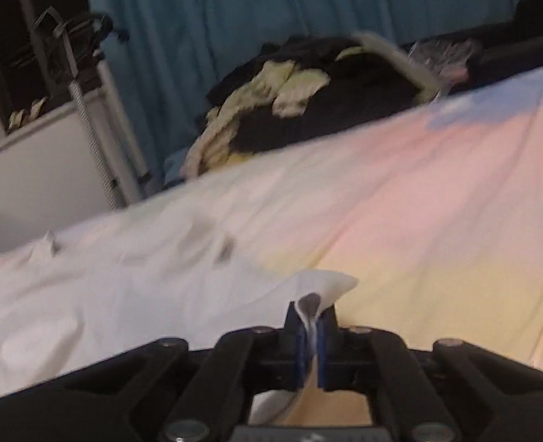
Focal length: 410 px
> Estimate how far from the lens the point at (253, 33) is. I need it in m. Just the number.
1.43
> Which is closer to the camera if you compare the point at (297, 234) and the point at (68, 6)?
point at (297, 234)
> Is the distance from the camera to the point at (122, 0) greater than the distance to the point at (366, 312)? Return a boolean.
True
